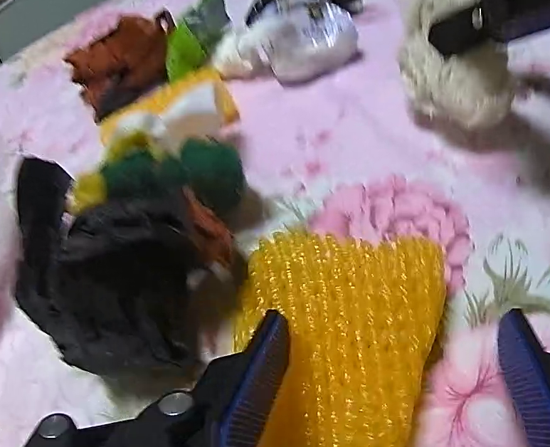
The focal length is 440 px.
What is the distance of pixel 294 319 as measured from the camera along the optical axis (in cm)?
13.8

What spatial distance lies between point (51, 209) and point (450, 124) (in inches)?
7.04

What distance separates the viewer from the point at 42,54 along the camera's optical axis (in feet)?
1.389

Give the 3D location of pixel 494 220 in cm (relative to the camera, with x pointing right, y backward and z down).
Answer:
(8.2, -15.1, -0.1)

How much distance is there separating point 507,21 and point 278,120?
139 millimetres

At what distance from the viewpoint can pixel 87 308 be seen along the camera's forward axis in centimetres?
13.4

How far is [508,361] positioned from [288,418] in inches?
2.61

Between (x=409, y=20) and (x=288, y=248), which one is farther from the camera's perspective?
(x=409, y=20)

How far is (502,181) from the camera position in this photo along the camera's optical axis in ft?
0.528

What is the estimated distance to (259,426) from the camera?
0.097m

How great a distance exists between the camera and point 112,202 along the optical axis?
0.451 ft

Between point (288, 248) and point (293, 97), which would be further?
point (293, 97)

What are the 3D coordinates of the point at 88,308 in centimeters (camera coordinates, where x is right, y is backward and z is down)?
(-6.3, -13.4, 2.7)

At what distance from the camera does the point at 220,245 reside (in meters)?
0.146

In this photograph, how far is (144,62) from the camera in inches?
11.00

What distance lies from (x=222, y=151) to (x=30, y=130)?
0.812ft

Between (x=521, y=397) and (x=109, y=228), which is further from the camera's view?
(x=109, y=228)

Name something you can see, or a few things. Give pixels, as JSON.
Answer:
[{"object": "flat yellow foam-net sleeve", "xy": [345, 359]}]
